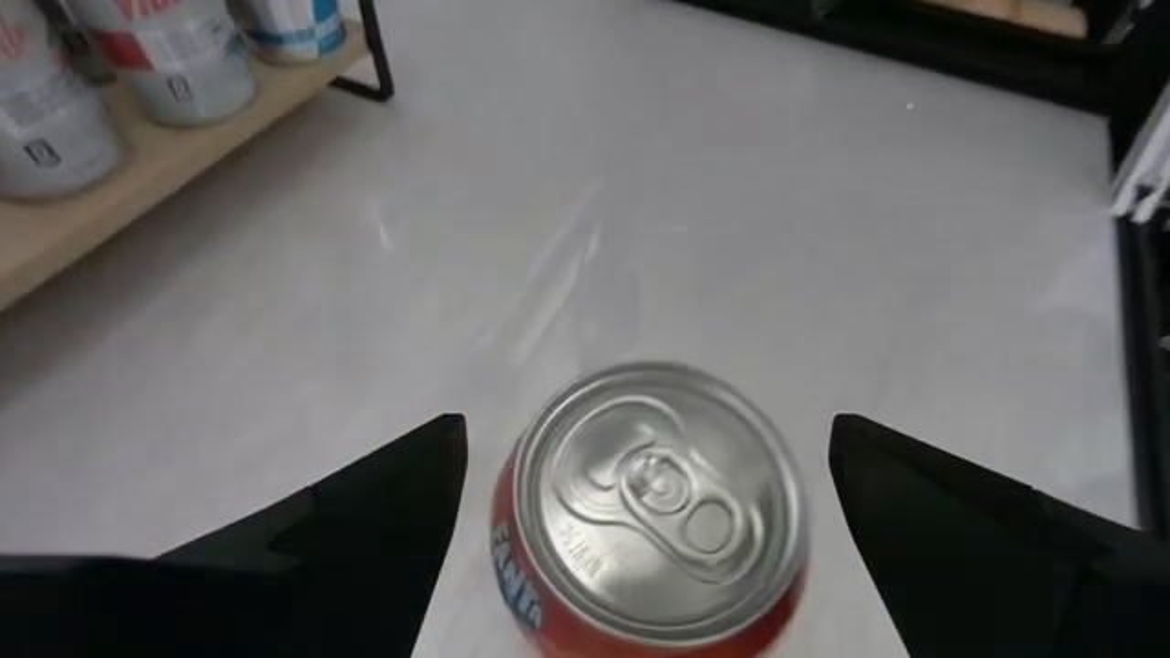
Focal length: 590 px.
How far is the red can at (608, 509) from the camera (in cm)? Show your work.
Actual size ≈ 5.9 cm
Edge pixels: (492, 509), (807, 509)
Size in the image = 807 − 492 = 315 px
Distance = focal length × actual size ÷ size in the image = 590 × 5.9 ÷ 315 = 11.1 cm
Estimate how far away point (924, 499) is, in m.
0.08
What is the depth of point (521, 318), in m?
0.29
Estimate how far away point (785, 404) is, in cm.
26.5
